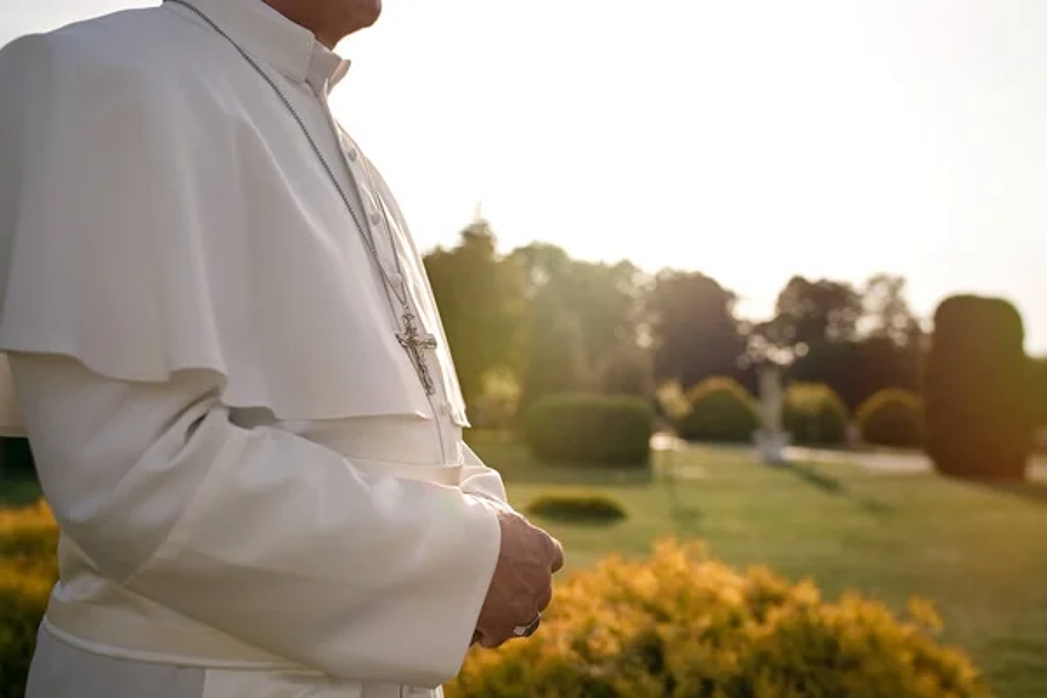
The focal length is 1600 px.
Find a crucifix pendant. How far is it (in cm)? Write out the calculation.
Position in the image: (417, 348)
Edge pixels: (405, 311), (431, 393)
Size in pixels = sqrt((431 - 405)**2 + (393 - 311)**2) = 86 px
Actual size ~ 7.5 cm
Distance = focal length * actual size / size in pixels = 1600 * 7.5 / 86 = 139.5 cm
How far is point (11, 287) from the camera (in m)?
1.204
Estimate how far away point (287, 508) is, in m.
1.186
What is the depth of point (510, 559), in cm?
128.7
